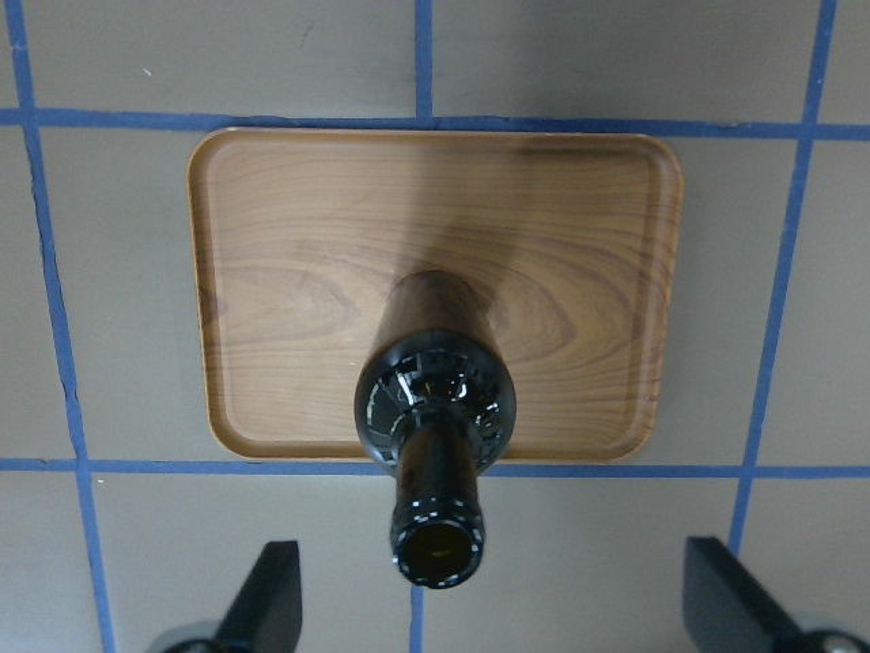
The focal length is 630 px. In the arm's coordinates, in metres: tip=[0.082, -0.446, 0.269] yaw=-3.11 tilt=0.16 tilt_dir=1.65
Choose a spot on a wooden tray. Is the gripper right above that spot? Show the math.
Wooden tray: at (558, 223)
Where the gripper would land: (476, 471)
Gap right in the image ≈ 0.068 m
Gap up in the image ≈ 0.055 m
Image right, in the arm's axes = (cos(yaw), sin(yaw)) = (cos(-3.11), sin(-3.11)) = (-1.000, -0.032)
Image up, in the arm's axes = (-sin(yaw), cos(yaw)) = (0.032, -1.000)
Move = gap right · image right + gap up · image up = 0.068 · (-1.000, -0.032) + 0.055 · (0.032, -1.000) = (-0.066, -0.057) m
Goal = tip + move = (0.082, -0.446) + (-0.066, -0.057) = (0.016, -0.503) m
Distance to move = √((-0.066)² + (-0.057)²) = 0.087 m
Lined up (within 0.02 m)? 0.087 ≥ 0.02, so no
